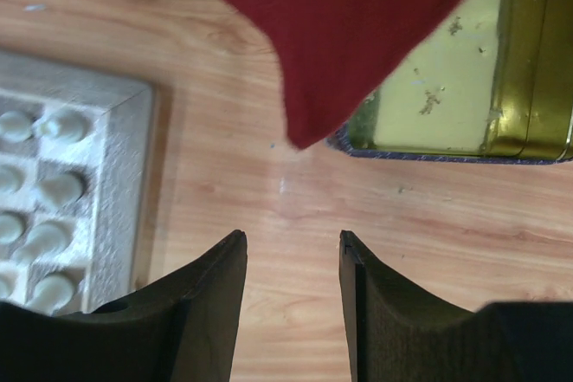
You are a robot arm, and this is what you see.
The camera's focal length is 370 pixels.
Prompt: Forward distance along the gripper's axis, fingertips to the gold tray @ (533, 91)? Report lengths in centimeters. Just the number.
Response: 16.6

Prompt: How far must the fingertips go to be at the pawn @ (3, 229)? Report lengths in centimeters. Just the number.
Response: 17.1

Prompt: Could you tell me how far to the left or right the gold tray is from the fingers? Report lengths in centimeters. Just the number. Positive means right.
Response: +18.2

